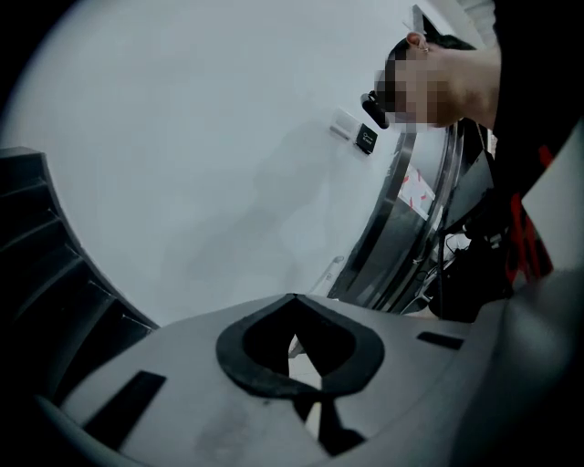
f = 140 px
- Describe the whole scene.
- A wide-angle, tilted view shows a pale wall with a small white item and a small dark square item near each other. A person with a blurred-out face and dark clothing is at the upper right, near dark equipment. A grey device with a black-rimmed opening fills the bottom, and a black ridged structure is on the left.
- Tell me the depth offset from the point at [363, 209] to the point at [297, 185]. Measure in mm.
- Approx. -88 mm
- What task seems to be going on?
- Unclear; no object is clearly being handled
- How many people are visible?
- One
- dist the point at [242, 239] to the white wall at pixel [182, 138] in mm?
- Approx. 371 mm
